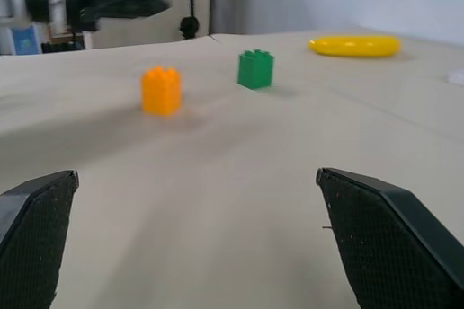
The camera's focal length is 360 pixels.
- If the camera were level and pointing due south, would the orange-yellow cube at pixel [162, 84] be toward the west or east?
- east
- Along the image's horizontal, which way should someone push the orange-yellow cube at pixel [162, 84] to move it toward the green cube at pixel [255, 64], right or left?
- right
